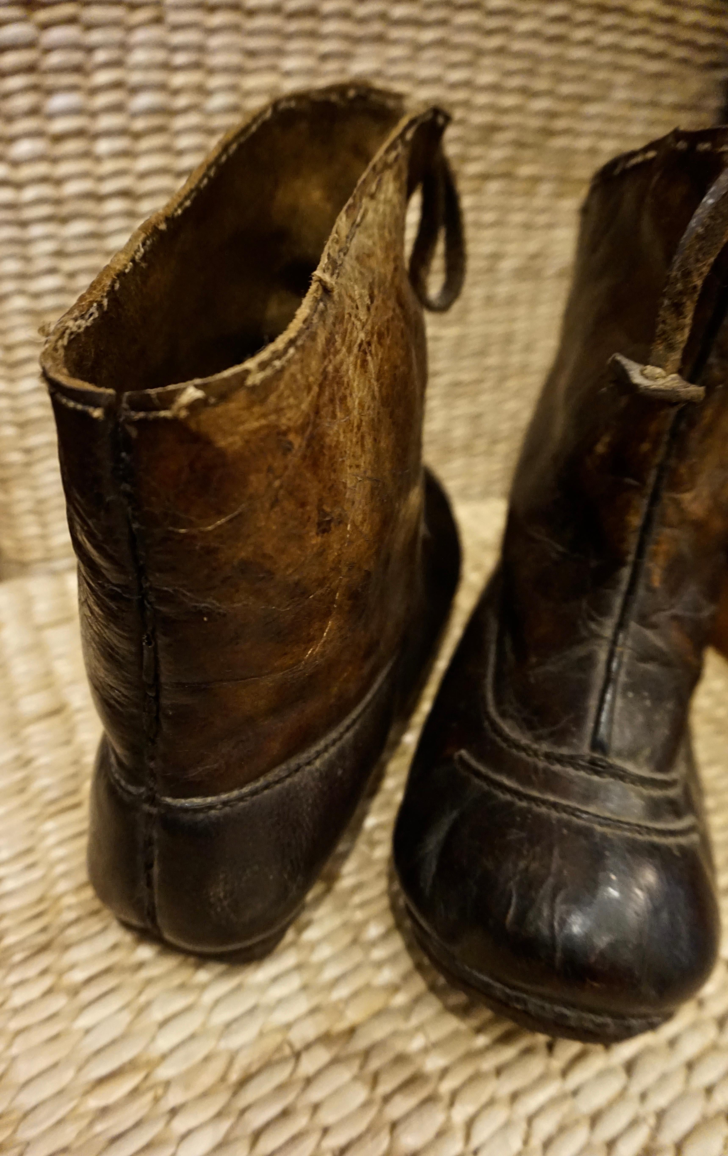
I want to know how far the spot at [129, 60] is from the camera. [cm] ~26.0 cm.
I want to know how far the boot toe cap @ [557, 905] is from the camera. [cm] ~20.2 cm.
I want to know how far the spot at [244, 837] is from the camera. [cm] ~20.5 cm.
